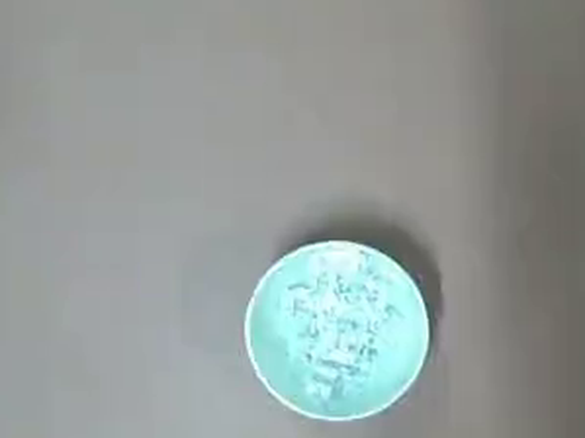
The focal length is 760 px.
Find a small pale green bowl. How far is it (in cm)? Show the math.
Position in the image: (337, 329)
Endpoints: (272, 266), (402, 396)
Size in pixels = √((402 − 272)² + (396 − 266)²) = 184 px
Actual size ≈ 13.7 cm
Distance = focal length × actual size / size in pixels = 760 × 13.7 / 184 = 56.6 cm
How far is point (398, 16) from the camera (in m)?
0.580
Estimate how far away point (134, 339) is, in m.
0.614
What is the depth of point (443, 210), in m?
0.600
